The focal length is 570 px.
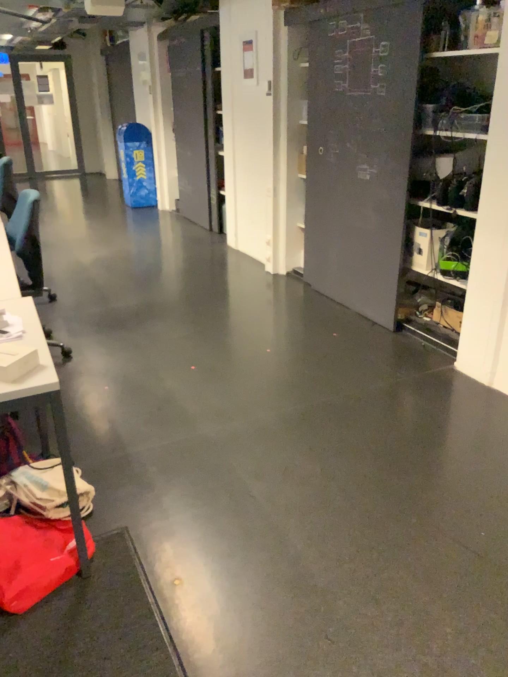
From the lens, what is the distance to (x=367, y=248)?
3754 mm

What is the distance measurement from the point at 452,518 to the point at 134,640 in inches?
46.2

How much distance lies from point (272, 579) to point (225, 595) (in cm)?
16

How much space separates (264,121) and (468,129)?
196cm

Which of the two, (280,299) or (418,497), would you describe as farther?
(280,299)

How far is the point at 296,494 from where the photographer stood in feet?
7.30

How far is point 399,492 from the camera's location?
222 centimetres

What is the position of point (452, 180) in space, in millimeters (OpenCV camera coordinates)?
(1178, -893, 3344)

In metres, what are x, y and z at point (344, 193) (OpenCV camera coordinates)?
(0.62, -0.95, 3.88)

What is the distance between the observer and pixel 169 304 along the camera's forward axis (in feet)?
13.9

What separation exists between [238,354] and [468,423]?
1.37m

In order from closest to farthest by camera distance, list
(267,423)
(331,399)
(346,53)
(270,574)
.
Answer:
1. (270,574)
2. (267,423)
3. (331,399)
4. (346,53)

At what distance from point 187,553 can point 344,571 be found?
53 cm

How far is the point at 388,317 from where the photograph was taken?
12.1 ft

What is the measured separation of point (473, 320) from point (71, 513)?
2180 millimetres

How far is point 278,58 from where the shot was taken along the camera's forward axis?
431cm

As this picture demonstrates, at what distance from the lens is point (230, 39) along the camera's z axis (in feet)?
15.0

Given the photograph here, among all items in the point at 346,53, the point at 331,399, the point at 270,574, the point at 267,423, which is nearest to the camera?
the point at 270,574

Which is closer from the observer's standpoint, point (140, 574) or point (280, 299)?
point (140, 574)

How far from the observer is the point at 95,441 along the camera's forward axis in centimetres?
258

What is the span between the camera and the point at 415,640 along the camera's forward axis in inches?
64.3

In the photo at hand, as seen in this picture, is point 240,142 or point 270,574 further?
point 240,142

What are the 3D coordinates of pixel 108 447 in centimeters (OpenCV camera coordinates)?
(-65, 52, 254)
